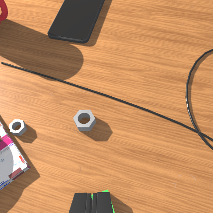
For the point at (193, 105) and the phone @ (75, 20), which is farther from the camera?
The phone @ (75, 20)
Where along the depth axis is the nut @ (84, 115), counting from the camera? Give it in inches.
12.8 inches
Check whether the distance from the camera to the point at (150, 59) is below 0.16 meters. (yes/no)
No
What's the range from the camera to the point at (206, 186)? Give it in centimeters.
27.7 centimeters
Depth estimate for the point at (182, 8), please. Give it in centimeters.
42.9 centimeters
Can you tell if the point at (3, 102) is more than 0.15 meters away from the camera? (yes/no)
Yes
